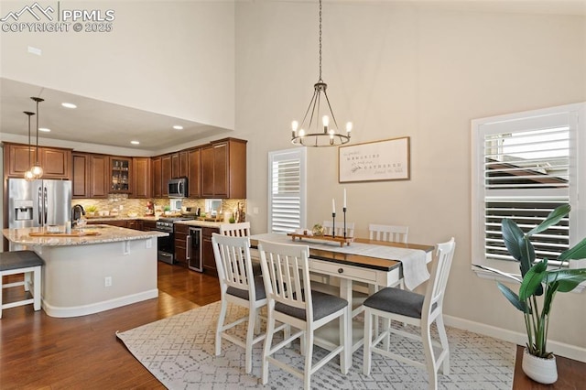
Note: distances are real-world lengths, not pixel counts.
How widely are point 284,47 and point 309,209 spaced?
107 inches

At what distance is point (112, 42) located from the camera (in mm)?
3998

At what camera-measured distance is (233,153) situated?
5312 mm

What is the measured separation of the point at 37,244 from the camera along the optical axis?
3135mm

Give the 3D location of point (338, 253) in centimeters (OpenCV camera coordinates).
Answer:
(41, 52, 262)

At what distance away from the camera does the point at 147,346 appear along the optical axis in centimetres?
276

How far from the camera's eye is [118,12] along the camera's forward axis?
13.3 ft

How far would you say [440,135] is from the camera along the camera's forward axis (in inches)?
127

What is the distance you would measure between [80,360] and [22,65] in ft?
10.7

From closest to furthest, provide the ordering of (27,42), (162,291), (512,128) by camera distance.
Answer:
(512,128), (27,42), (162,291)

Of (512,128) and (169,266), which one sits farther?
(169,266)

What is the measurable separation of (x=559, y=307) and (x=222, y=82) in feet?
18.5

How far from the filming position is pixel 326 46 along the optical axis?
4.18 metres

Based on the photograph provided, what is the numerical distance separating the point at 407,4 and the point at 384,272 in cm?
312

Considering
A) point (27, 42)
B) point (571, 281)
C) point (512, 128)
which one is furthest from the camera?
point (27, 42)

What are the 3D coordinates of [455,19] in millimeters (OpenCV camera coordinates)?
(1744, -1882, 3111)

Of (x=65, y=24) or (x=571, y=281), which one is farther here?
(x=65, y=24)

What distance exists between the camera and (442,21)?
3.19 meters

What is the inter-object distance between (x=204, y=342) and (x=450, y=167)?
10.3 ft

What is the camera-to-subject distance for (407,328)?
315cm

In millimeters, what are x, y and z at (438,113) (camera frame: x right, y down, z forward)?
(1624, -907, 3244)

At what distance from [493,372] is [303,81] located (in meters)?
4.13

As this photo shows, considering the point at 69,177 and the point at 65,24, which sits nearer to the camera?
the point at 65,24
